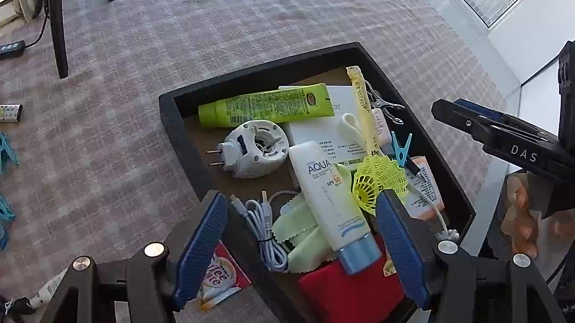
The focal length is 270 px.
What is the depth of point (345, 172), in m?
0.293
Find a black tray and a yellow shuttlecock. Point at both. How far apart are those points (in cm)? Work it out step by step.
Black tray: at (179, 103), depth ≈ 26.9 cm
Yellow shuttlecock: at (379, 173), depth ≈ 25.6 cm
Offset across the image ≈ 21.7 cm
Depth offset = 26.9 − 25.6 = 1.3 cm
Straight-line distance = √(offset across the image² + depth offset²) = √(21.7² + 1.3²) = 21.7 cm
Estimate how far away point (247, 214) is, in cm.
25.4
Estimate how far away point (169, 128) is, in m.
0.258
